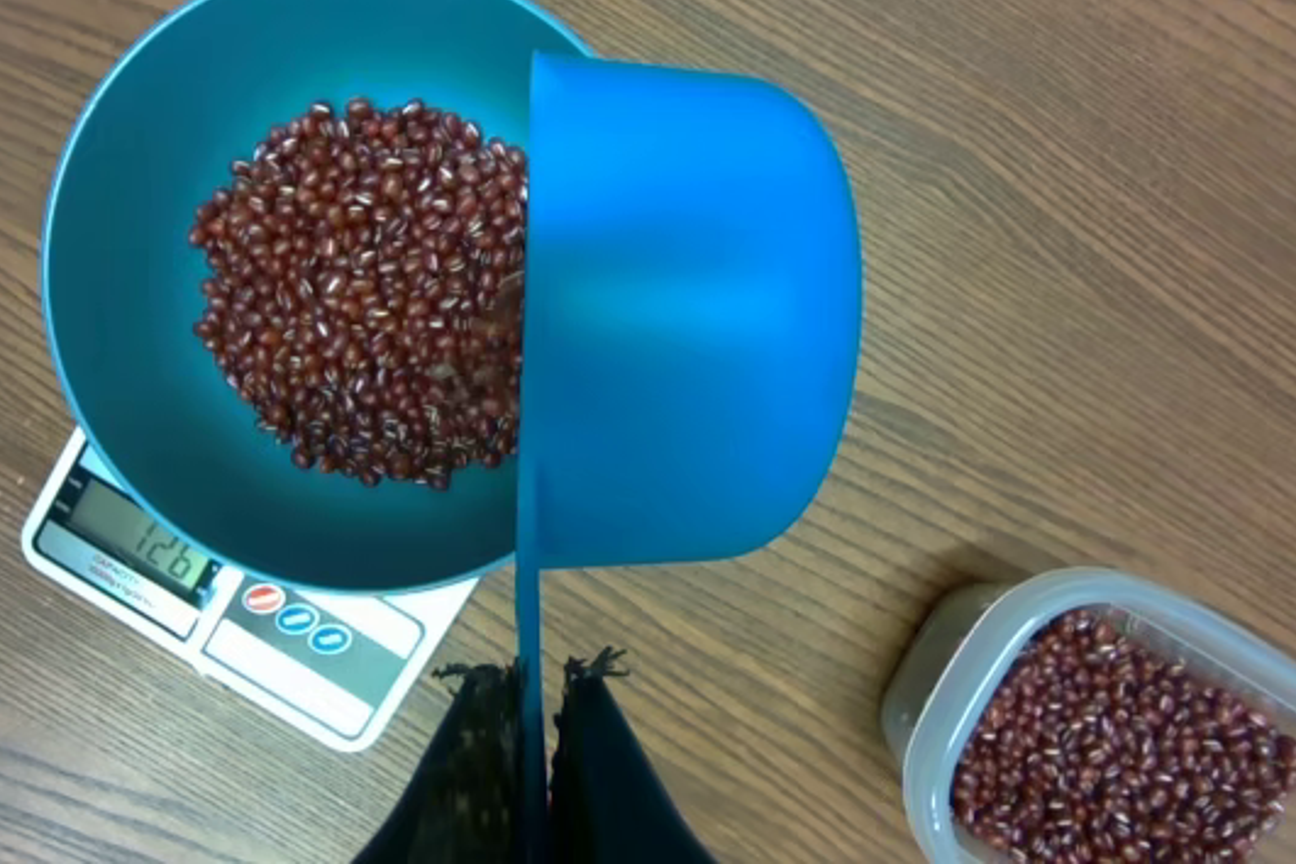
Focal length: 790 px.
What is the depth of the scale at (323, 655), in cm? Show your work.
Real size ≈ 15.4 cm
Edge pixels: (45, 484), (420, 672)
Apparent size = √((420 - 45)² + (672 - 484)²) = 419 px
Distance = focal length × real size / apparent size = 790 × 15.4 / 419 = 29.0 cm
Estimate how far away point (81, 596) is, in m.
0.304
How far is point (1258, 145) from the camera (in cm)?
31.8
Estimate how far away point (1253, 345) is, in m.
0.321
